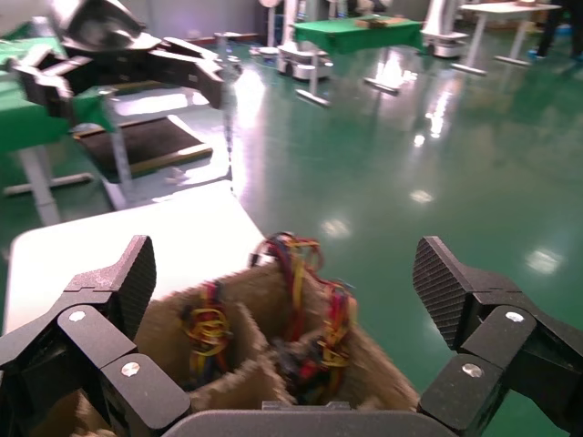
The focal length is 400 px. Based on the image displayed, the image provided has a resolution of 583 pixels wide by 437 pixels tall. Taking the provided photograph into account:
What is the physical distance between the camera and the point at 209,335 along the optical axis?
1.450ft

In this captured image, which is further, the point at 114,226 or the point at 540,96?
the point at 540,96

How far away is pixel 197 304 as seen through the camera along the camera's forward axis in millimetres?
452

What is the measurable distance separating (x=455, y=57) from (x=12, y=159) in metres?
5.991

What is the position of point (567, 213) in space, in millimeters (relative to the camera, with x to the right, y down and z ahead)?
(1729, -30, 2631)

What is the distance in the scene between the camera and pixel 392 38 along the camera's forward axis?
153.72 inches

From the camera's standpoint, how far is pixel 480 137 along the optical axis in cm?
360.2

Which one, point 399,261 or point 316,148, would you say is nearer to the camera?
point 399,261

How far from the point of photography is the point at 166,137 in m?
2.046

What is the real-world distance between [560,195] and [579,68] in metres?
4.017

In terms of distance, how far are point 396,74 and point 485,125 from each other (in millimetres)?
1742

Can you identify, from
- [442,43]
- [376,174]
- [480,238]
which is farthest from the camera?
[442,43]

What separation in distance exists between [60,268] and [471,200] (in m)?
2.514

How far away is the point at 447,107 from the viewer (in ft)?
13.817

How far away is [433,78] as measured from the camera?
5.110 metres

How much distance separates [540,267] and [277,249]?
213.4 cm

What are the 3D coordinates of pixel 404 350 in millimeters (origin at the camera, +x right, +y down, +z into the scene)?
(460, 545, 1675)

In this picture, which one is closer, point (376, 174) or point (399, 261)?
point (399, 261)

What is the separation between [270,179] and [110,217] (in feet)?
5.857

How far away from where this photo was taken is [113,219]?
1042 millimetres

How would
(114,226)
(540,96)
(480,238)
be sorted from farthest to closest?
(540,96), (480,238), (114,226)

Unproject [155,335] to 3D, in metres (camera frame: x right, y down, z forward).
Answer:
(-0.158, 0.136, 0.446)

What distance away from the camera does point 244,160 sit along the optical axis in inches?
118.68
